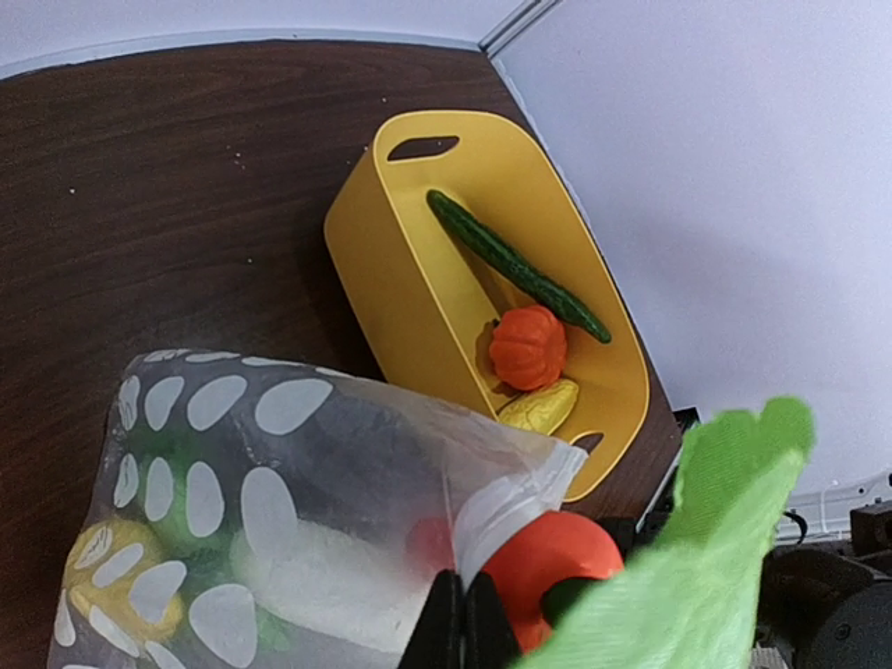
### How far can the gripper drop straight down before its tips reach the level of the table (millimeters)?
approx. 244 millimeters

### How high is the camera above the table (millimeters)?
approx. 326 millimeters

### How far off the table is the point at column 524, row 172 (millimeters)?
approx. 91 millimeters

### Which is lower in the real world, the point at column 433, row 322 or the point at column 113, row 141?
the point at column 113, row 141

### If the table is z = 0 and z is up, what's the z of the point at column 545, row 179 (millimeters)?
approx. 106 millimeters

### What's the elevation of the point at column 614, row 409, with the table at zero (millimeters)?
approx. 87 millimeters

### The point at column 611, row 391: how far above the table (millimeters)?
approx. 81 millimeters

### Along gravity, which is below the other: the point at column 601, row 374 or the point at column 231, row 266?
the point at column 231, row 266

